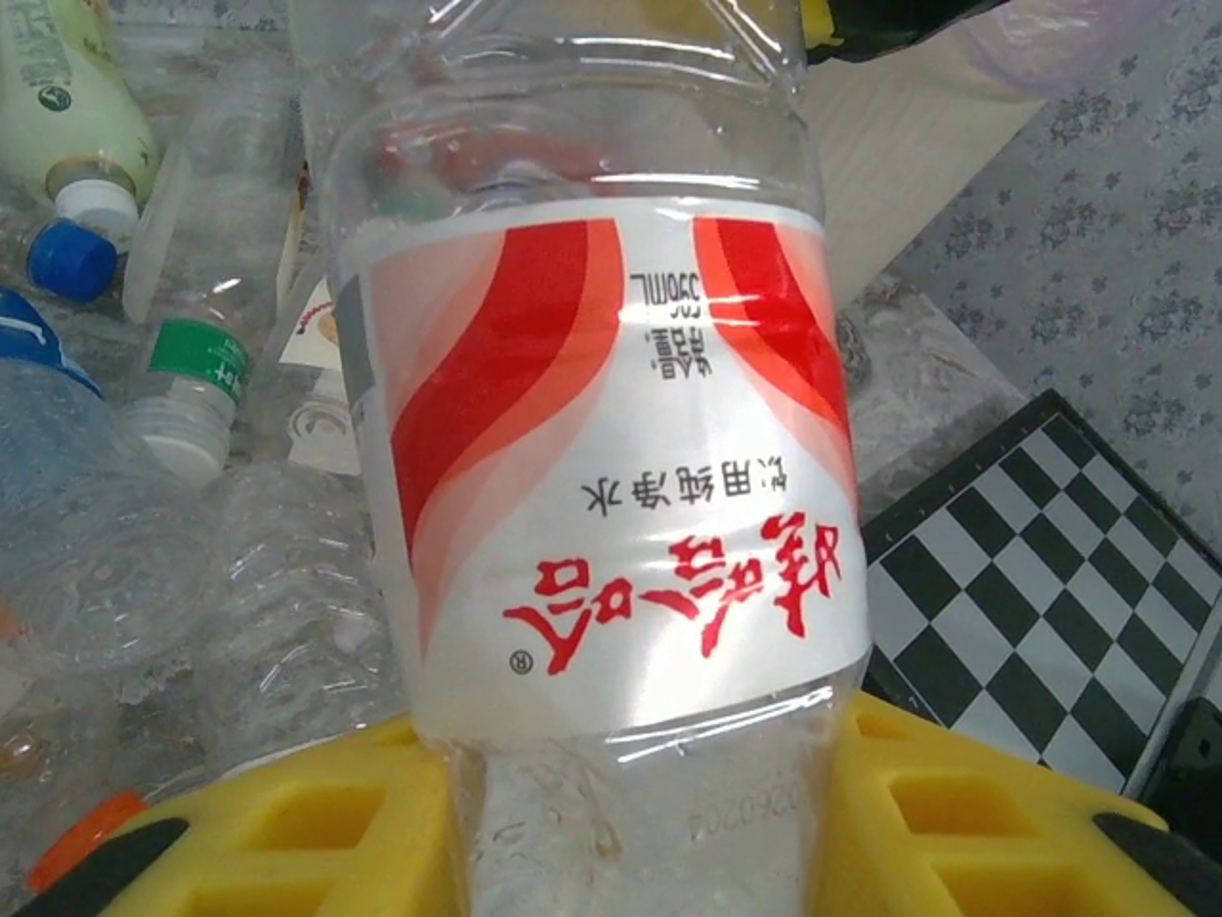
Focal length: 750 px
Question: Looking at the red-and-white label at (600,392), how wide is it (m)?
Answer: 0.050 m

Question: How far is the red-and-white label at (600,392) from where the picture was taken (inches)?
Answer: 2.6 in

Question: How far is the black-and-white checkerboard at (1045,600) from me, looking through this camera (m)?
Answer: 0.432 m

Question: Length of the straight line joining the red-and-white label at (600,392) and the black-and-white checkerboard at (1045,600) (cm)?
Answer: 45.0 cm

